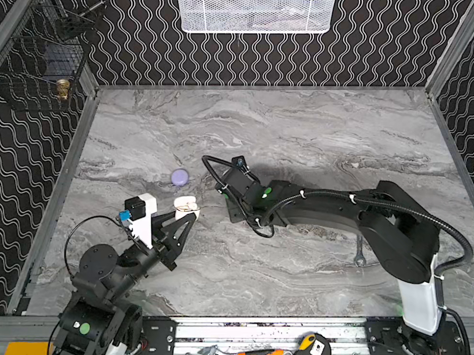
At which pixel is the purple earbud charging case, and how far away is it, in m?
(180, 177), 1.004 m
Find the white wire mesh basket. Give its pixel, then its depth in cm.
(215, 3), 103.9 cm
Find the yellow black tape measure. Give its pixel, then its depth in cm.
(314, 349), 72.2 cm
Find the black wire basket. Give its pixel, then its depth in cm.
(40, 62), 95.6 cm
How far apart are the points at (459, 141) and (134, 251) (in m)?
1.02
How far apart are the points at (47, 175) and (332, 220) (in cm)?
82.3
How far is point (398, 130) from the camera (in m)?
1.12
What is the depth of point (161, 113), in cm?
115.6
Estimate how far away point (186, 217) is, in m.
0.70
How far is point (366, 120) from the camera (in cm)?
114.7
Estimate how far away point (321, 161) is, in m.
1.05
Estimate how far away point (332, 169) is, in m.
1.03
